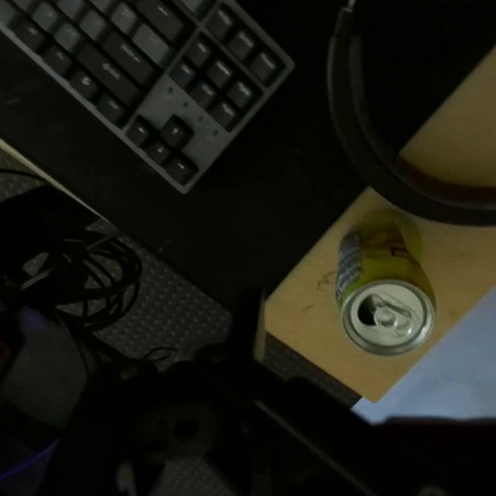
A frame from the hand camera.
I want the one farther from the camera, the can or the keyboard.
the keyboard
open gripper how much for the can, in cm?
5.5 cm
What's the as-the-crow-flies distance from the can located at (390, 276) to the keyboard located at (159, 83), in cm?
21.4 cm
